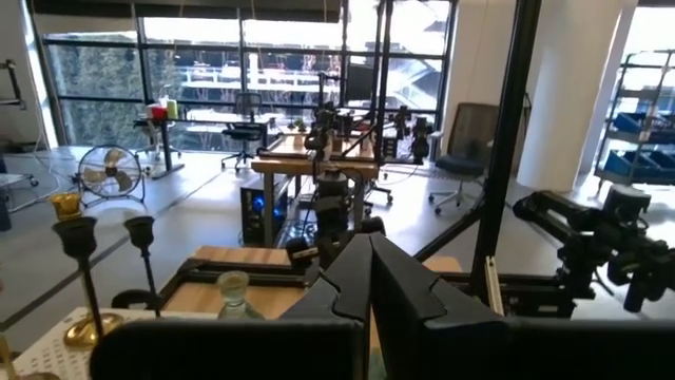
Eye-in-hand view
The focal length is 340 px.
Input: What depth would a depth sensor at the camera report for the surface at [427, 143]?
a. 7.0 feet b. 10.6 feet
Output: a
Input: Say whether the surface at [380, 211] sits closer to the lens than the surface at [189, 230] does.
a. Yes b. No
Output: b
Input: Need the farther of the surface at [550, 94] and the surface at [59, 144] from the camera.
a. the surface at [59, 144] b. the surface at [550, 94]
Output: a
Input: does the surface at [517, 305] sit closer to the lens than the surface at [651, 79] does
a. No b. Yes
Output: b
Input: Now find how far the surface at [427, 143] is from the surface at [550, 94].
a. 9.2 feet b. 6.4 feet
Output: a
